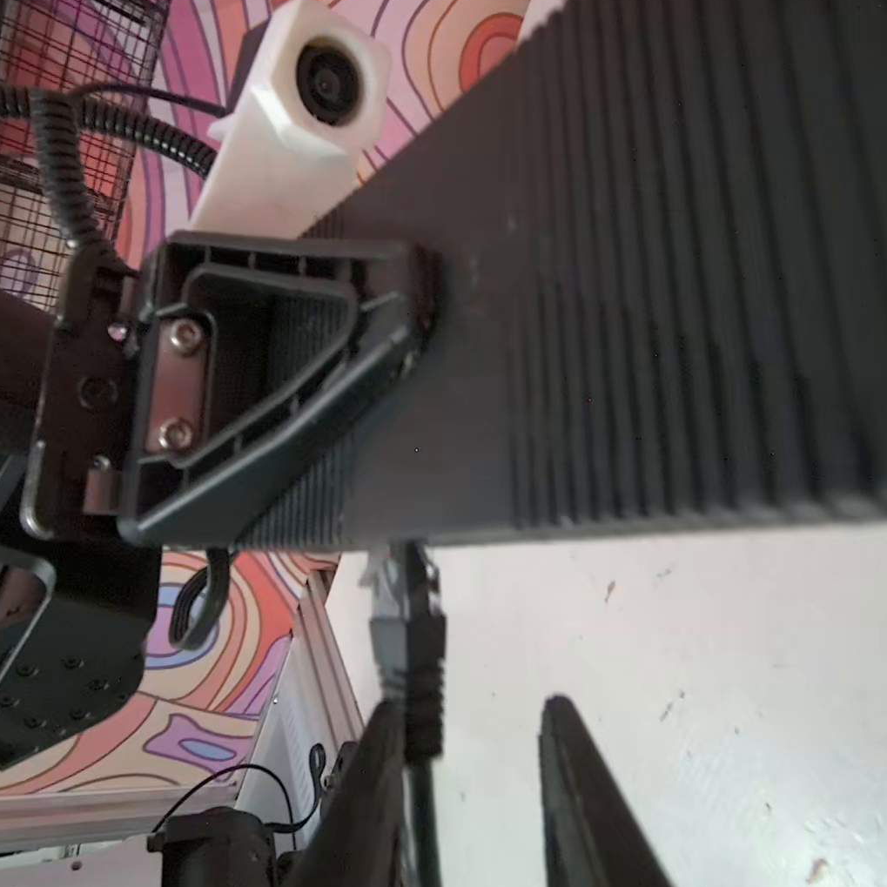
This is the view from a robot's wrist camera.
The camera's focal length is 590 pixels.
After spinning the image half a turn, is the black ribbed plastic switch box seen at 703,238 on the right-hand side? No.
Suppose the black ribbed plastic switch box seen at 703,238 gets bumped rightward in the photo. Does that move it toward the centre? No.
